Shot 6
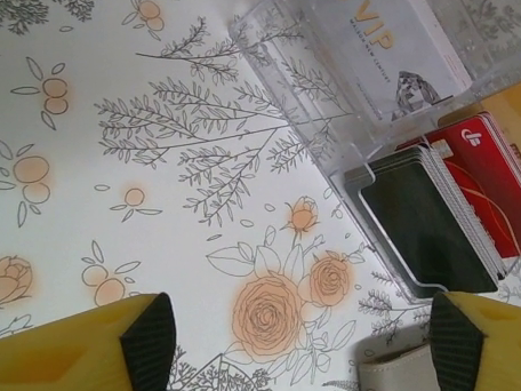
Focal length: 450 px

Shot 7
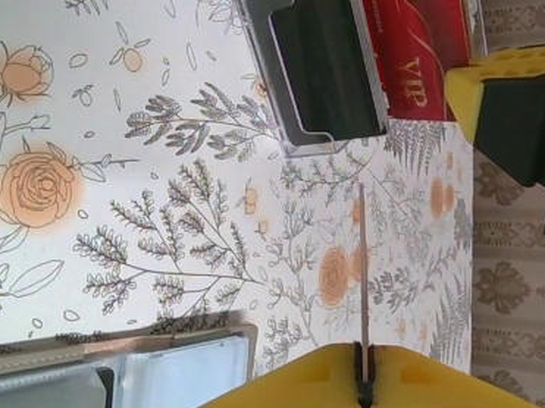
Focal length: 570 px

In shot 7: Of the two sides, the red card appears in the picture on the right.
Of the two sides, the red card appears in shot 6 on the right.
